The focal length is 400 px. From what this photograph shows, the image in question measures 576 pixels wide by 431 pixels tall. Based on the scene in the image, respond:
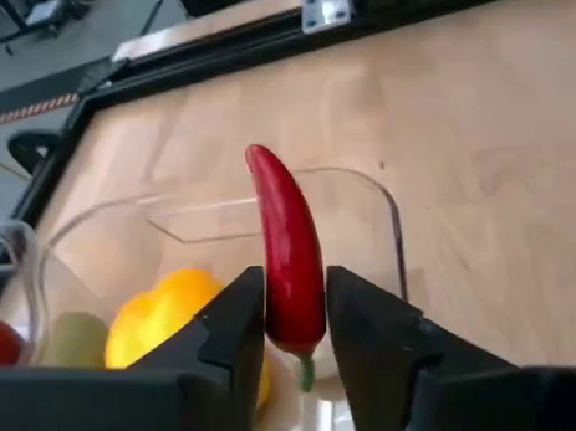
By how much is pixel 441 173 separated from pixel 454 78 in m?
0.12

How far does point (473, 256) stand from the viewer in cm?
24.5

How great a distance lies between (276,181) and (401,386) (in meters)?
0.06

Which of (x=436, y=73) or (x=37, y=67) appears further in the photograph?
(x=37, y=67)

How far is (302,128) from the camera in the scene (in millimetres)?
373

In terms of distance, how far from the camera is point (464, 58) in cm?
38.0

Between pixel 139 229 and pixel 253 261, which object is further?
pixel 139 229

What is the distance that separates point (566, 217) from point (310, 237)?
8.41 inches

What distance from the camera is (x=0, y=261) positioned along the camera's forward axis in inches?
13.89

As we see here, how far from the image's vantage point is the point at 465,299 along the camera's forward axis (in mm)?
230

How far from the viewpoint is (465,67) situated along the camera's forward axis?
0.37 meters

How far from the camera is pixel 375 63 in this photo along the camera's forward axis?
1.351 feet

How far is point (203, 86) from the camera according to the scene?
481mm

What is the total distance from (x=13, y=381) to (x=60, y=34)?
175.20 inches

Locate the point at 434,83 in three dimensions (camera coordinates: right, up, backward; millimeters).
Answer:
(129, 117, -366)

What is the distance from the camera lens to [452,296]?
0.23 meters

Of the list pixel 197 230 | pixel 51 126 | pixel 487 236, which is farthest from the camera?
pixel 51 126

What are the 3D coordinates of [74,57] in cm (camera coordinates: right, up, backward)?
(-171.2, 126.4, -310.1)

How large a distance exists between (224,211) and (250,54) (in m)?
0.23

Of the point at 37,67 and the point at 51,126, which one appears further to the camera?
the point at 37,67

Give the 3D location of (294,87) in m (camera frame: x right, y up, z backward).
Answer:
(0.006, 0.133, -0.422)

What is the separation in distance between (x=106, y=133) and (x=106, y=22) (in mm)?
3566

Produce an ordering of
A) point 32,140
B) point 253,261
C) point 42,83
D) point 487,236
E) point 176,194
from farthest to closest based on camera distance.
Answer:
point 42,83, point 32,140, point 176,194, point 253,261, point 487,236
